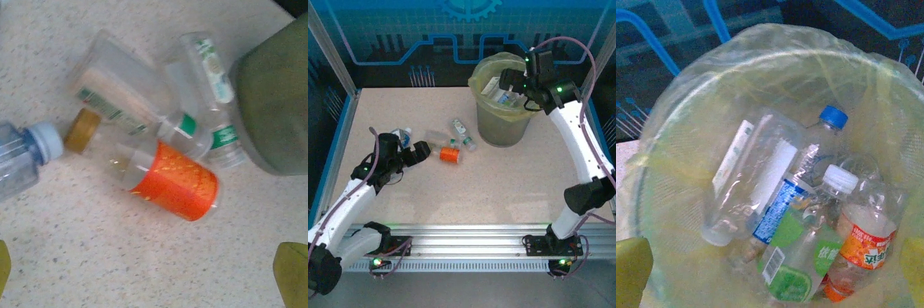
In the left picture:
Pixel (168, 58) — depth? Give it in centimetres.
approximately 33.5cm
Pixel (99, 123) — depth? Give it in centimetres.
approximately 23.1cm
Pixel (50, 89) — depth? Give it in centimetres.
approximately 25.5cm
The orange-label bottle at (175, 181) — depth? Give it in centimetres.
approximately 24.5cm
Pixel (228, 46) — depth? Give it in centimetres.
approximately 43.7cm
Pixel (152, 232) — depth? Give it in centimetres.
approximately 28.8cm
